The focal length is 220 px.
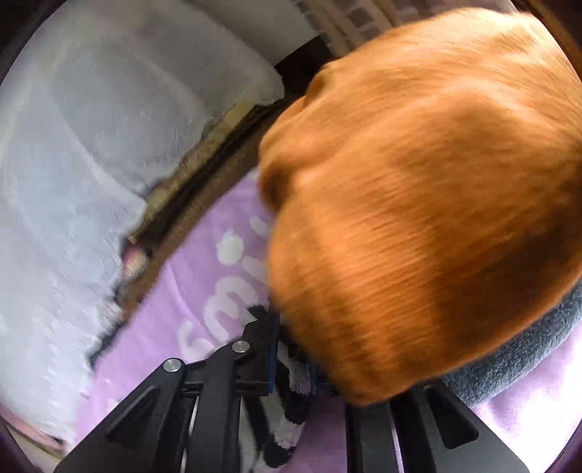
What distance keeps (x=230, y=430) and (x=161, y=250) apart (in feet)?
1.604

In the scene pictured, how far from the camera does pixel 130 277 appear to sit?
17.20 inches

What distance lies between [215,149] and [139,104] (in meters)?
0.214

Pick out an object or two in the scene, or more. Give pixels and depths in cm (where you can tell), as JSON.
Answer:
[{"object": "purple sheet", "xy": [204, 291], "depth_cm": 21.3}, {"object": "orange knit garment", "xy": [418, 204]}, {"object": "grey-blue fleece", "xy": [509, 364]}]

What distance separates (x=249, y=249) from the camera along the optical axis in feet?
0.694

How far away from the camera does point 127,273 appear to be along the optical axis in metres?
0.428

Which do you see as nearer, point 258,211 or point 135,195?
point 258,211

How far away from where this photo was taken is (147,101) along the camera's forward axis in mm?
321

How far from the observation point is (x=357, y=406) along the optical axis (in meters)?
0.050

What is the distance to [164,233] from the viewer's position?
1.453 feet

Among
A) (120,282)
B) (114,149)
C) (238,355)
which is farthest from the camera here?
(120,282)

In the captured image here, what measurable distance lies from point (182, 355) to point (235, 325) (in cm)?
7.6

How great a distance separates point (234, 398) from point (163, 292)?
0.829ft

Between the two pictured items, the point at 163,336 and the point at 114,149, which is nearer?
the point at 163,336

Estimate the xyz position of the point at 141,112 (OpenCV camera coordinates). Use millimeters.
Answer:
(-314, -280, 321)

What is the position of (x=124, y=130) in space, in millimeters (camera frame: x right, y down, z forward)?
(-344, -239, 313)

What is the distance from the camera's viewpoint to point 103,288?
38.7cm

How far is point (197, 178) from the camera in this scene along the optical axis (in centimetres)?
44.7
